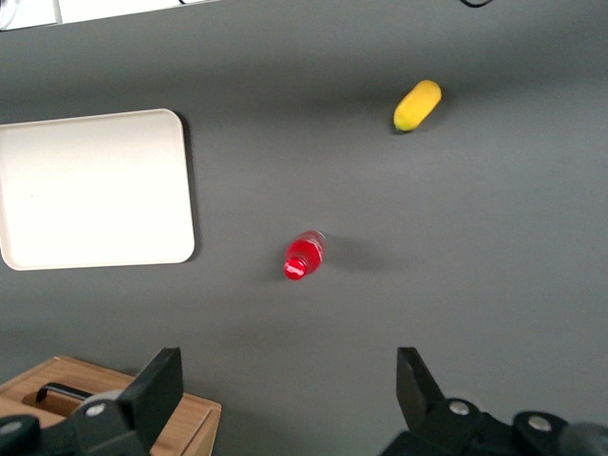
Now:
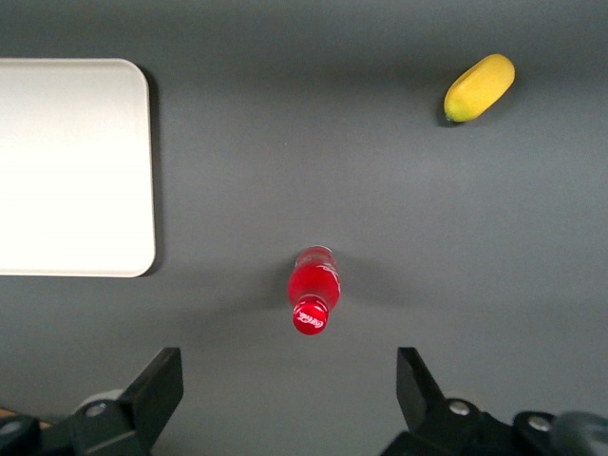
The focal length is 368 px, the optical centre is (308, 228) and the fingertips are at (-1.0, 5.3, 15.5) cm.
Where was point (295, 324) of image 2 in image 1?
[286, 273]
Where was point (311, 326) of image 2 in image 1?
[295, 274]
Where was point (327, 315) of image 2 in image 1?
[306, 268]
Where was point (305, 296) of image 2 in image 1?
[292, 256]
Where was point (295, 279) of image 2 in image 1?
[289, 249]
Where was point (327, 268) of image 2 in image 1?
[311, 241]
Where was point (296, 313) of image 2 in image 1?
[285, 266]
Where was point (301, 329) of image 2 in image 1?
[290, 276]
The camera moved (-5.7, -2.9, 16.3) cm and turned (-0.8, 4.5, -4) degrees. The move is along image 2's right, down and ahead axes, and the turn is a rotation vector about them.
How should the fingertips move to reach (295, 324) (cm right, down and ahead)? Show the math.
In image 1: (286, 273)
Lens distortion: small
With the camera's turn undone = (286, 273) rotated by (0.8, -4.5, 4) degrees = (254, 265)
Disparity in y = 265 - 324 = -59 px
Pixels from centre = 265 - 228 = 37 px
Depth = (focal length · move down - pixels from centre · move ahead) / disparity = (368 · (-2.9) - 37 · 16.3) / (-59) = (-1067.2 - 603.1) / (-59) = -1670.3 / (-59) = 28.3 cm
Right of the camera = (x - centre x) · depth / focal length = (295 - 308) · 28.3 / 368 = -1.0 cm
Down from the camera = (y - centre y) · depth / focal length = (324 - 228) · 28.3 / 368 = 7.4 cm
Offset = (right, down, depth) - fingertips = (-1.0, 7.4, 28.3) - (-1.0, 5.3, 15.5) = (0.0, 2.1, 12.8) cm
Is that point where the fingertips would close? no
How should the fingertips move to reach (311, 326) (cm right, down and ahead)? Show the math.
In image 1: (295, 274)
Lens distortion: small
With the camera's turn undone = (295, 274) rotated by (0.8, -4.5, 4) degrees = (263, 267)
Disparity in y = 267 - 326 = -59 px
Pixels from centre = 267 - 228 = 39 px
Depth = (focal length · move down - pixels from centre · move ahead) / disparity = (368 · (-2.9) - 39 · 16.3) / (-59) = (-1067.2 - 635.7) / (-59) = -1702.9 / (-59) = 28.9 cm
Right of the camera = (x - centre x) · depth / focal length = (311 - 308) · 28.9 / 368 = 0.2 cm
Down from the camera = (y - centre y) · depth / focal length = (326 - 228) · 28.9 / 368 = 7.7 cm
Offset = (right, down, depth) - fingertips = (0.2, 7.7, 28.9) - (-1.0, 5.3, 15.5) = (1.2, 2.4, 13.4) cm
Is that point where the fingertips would close? no
